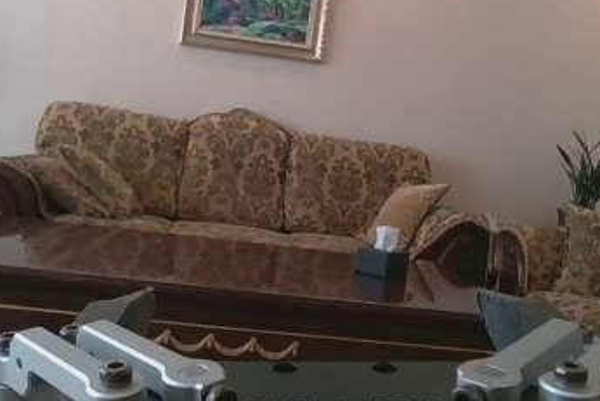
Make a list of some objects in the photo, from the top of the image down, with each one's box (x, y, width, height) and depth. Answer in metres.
beige throw pillow: [40, 144, 100, 75]; 2.968 m
beige throw pillow: [366, 184, 83, 66]; 3.244 m
tissue box: [355, 248, 54, 35]; 2.105 m

